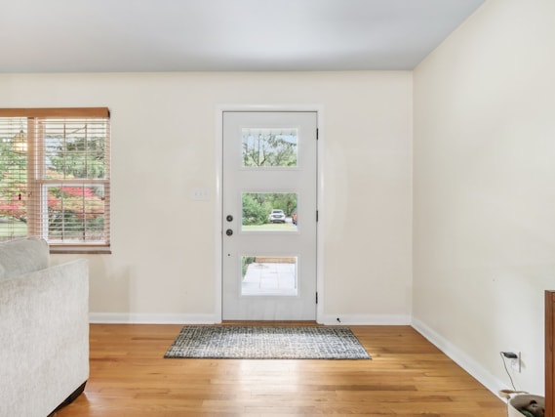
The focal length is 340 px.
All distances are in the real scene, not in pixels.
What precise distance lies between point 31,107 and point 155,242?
1.72 m

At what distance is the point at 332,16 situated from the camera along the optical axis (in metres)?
2.23

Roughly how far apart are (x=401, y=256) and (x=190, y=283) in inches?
78.7

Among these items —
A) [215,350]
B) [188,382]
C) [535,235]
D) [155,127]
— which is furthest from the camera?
[155,127]

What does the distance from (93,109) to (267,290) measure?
235 cm

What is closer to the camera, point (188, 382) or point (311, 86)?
point (188, 382)

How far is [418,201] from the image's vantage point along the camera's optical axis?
311cm

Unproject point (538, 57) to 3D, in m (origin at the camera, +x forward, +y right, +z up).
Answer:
(1.75, 1.29, 0.75)

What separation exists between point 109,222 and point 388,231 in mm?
2637

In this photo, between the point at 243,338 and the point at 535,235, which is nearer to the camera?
the point at 535,235

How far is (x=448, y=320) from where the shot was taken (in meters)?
2.62

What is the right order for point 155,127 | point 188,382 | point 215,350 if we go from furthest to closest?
point 155,127, point 215,350, point 188,382

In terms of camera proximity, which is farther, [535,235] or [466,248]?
[466,248]

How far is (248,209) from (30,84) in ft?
7.78

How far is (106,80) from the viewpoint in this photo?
315cm

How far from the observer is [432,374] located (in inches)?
90.9

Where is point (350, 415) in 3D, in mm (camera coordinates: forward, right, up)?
(1836, 388, -1102)

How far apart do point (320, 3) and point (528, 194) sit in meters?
1.59

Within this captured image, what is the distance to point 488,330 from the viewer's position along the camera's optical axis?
7.09 ft

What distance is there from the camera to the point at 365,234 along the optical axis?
3247 millimetres

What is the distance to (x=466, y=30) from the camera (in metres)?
2.35

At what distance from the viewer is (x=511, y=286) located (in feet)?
6.41

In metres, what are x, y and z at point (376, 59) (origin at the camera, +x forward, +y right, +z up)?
(2.94, 0.84, 1.27)
